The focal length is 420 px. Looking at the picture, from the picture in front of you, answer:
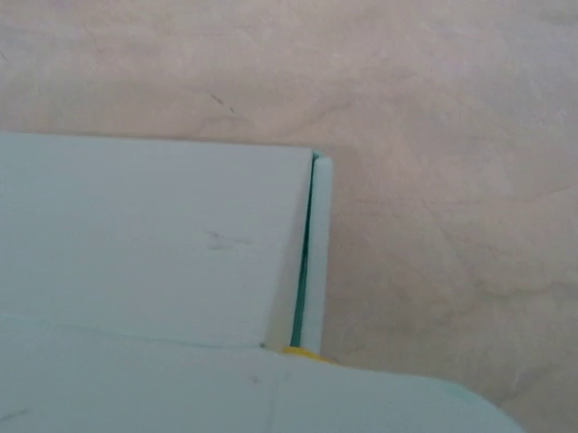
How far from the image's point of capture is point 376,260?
6.74 inches

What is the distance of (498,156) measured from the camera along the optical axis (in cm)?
18.9

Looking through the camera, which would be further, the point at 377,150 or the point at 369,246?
the point at 377,150

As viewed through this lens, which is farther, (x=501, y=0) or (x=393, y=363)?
(x=501, y=0)

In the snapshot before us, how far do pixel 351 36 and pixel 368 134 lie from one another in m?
0.070

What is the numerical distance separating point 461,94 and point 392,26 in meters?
0.060

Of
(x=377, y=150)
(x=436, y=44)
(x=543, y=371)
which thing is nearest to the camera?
(x=543, y=371)

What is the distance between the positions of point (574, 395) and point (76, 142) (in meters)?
0.216

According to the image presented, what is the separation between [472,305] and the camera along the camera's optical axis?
0.159 meters

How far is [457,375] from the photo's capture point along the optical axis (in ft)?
0.486

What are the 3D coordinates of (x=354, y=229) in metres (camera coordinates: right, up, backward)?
(0.028, -0.005, -0.178)

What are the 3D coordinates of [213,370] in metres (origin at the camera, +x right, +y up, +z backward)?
(-0.014, -0.028, -0.076)

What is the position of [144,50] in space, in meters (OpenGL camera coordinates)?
(-0.087, 0.099, -0.245)

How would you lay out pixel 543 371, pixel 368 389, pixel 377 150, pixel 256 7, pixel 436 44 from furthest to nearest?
pixel 256 7 > pixel 436 44 > pixel 377 150 > pixel 543 371 > pixel 368 389

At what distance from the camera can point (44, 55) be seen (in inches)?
9.92

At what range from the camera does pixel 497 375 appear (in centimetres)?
14.7

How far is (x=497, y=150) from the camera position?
0.626 ft

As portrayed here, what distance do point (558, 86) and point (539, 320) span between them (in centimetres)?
11.9

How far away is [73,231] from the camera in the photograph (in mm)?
124

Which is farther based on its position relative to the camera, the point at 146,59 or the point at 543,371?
the point at 146,59

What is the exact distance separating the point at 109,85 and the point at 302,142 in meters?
0.120

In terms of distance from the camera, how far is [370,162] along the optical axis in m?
0.193

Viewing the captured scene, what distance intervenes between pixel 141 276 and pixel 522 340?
0.133 meters
